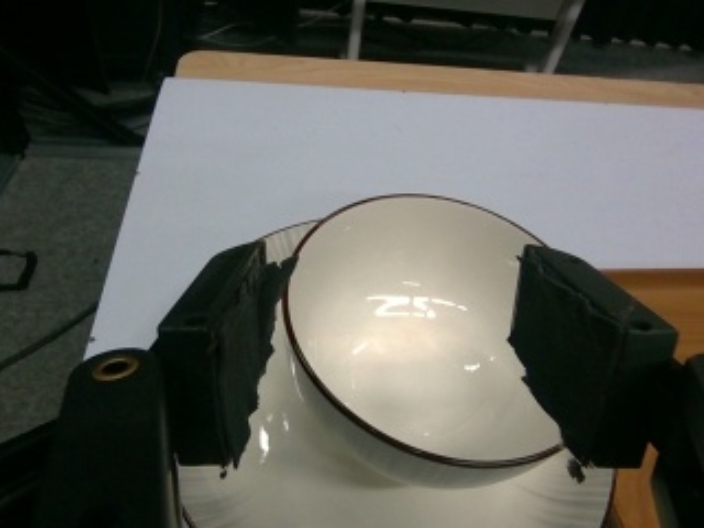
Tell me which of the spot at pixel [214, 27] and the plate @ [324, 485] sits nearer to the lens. the plate @ [324, 485]
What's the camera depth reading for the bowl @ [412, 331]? around 8.5 in
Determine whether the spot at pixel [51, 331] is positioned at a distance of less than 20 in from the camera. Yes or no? no
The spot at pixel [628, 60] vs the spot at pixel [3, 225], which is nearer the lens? the spot at pixel [3, 225]
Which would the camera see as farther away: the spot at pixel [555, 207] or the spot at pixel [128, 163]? the spot at pixel [128, 163]
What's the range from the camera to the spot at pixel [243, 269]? around 3.4 in
